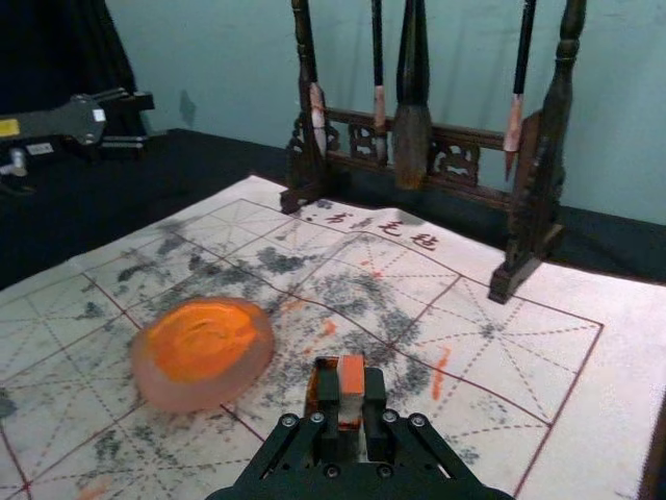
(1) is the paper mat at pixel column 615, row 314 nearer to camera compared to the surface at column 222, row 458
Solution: nope
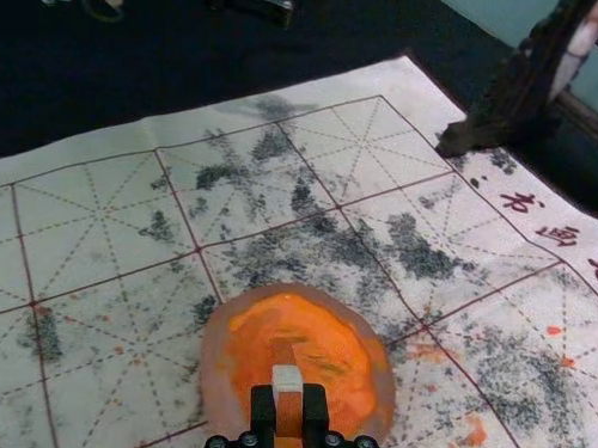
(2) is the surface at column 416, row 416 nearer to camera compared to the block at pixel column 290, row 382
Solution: nope
